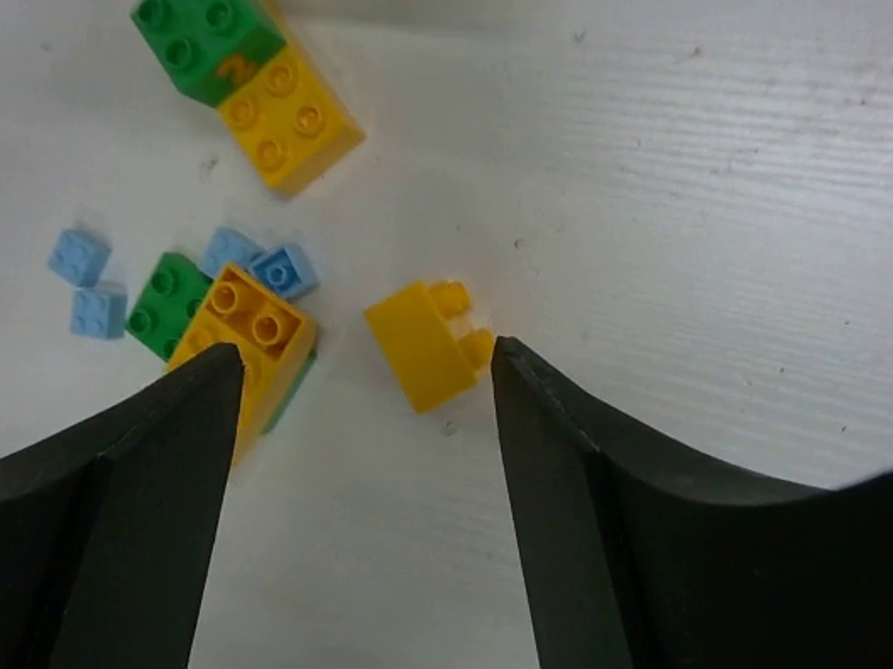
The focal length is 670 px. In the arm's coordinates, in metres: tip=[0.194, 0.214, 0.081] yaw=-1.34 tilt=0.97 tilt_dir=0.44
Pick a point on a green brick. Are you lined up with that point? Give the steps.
Green brick: pixel (210, 34)
Going straight down, the gripper lands at: (408, 346)
Gap right in the picture ≈ -0.053 m
Gap up in the picture ≈ 0.089 m
Picture right, in the arm's axes = (cos(yaw), sin(yaw)) = (cos(-1.34), sin(-1.34)) = (0.229, -0.973)
Picture up, in the arm's axes = (-sin(yaw), cos(yaw)) = (0.973, 0.229)
Move = gap right · picture right + gap up · picture up = -0.053 · (0.229, -0.973) + 0.089 · (0.973, 0.229) = (0.074, 0.072) m
Goal = tip + move = (0.194, 0.214) + (0.074, 0.072) = (0.268, 0.286) m
Distance to move = √(0.074² + 0.072²) = 0.103 m
Lined up (within 0.02 m)? 0.103 ≥ 0.02, so no
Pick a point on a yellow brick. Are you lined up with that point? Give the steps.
Yellow brick: pixel (437, 364)
Going straight down, the gripper lands at: (408, 346)
Gap right in the picture ≈ 0.008 m
Gap up in the picture ≈ -0.004 m
Picture right, in the arm's axes = (cos(yaw), sin(yaw)) = (cos(-1.34), sin(-1.34)) = (0.229, -0.973)
Picture up, in the arm's axes = (-sin(yaw), cos(yaw)) = (0.973, 0.229)
Move = gap right · picture right + gap up · picture up = 0.008 · (0.229, -0.973) + (-0.004) · (0.973, 0.229) = (-0.002, -0.009) m
Goal = tip + move = (0.194, 0.214) + (-0.002, -0.009) = (0.192, 0.205) m
Distance to move = √((-0.002)² + (-0.009)²) = 0.009 m
Lined up (within 0.02 m)? 0.009 < 0.02, so yes
